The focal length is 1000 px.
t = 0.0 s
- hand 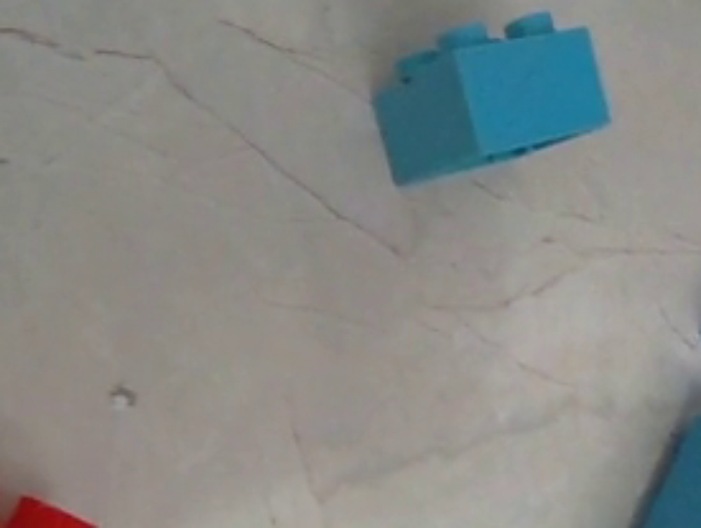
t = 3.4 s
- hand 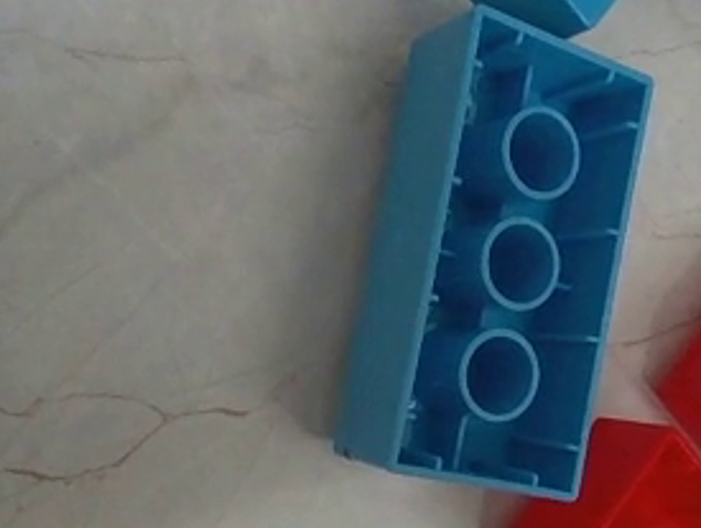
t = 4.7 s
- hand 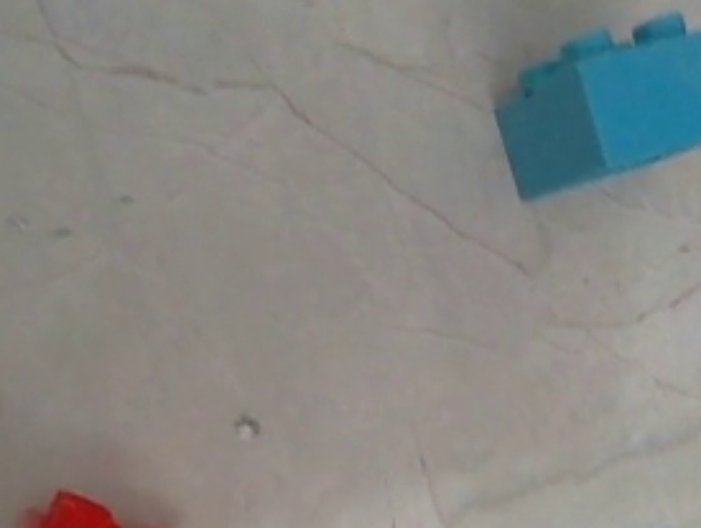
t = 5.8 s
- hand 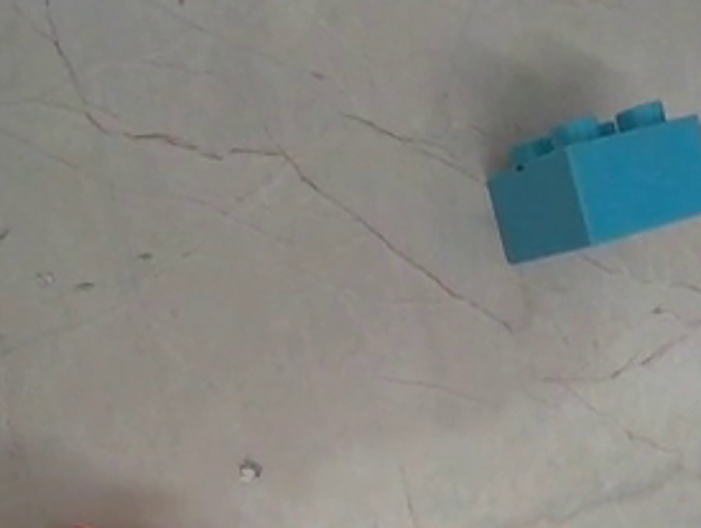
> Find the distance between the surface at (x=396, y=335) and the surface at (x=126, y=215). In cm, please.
6 cm.
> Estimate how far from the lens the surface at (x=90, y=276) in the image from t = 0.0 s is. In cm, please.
18 cm.
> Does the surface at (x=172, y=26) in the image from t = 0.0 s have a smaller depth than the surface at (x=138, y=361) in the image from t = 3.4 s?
No.
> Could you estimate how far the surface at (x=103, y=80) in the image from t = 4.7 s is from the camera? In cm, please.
18 cm.
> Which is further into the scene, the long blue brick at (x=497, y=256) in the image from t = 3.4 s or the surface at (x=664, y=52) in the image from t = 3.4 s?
The surface at (x=664, y=52) in the image from t = 3.4 s.
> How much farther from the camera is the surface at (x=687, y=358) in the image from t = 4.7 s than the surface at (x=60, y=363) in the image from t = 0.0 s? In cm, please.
3 cm.
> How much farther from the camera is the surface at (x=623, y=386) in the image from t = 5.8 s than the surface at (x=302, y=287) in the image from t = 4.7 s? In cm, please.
4 cm.
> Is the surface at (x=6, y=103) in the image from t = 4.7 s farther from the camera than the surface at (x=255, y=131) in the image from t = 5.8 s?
No.
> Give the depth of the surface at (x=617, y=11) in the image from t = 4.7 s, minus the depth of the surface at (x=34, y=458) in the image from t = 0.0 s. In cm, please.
4 cm.
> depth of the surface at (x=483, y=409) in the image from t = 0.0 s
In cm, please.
21 cm.
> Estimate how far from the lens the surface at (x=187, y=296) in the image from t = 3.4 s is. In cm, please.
14 cm.
